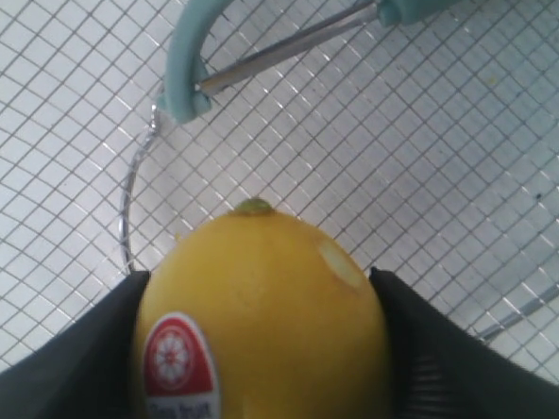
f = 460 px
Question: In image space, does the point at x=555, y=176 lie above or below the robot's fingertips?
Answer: Above.

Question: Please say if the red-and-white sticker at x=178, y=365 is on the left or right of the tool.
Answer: Left.

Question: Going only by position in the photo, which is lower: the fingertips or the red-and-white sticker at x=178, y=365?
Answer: The red-and-white sticker at x=178, y=365.

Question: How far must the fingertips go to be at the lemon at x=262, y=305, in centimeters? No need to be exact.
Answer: ~3 cm.

